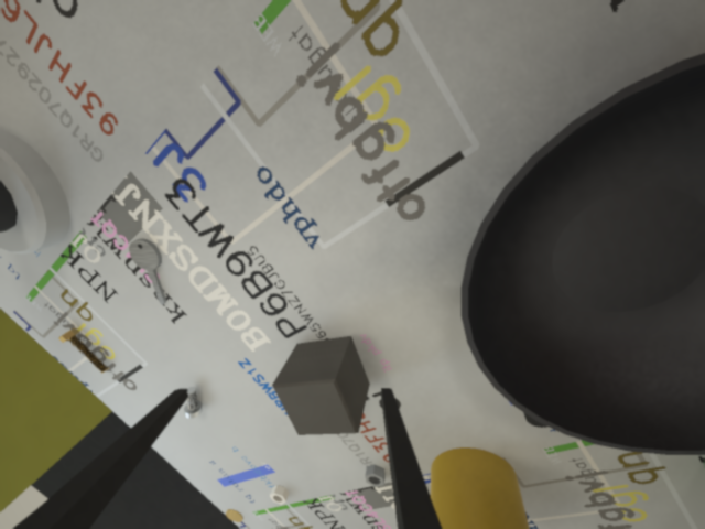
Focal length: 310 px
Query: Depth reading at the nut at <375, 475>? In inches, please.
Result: About 10.7 inches
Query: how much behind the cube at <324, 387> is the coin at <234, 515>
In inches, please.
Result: About 7.2 inches
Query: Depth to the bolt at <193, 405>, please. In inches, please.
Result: About 11.2 inches
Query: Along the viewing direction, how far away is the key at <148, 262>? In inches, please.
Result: About 9.3 inches
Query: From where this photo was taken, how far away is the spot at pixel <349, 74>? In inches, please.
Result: About 6.2 inches
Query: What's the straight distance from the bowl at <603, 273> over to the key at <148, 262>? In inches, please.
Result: About 11.7 inches
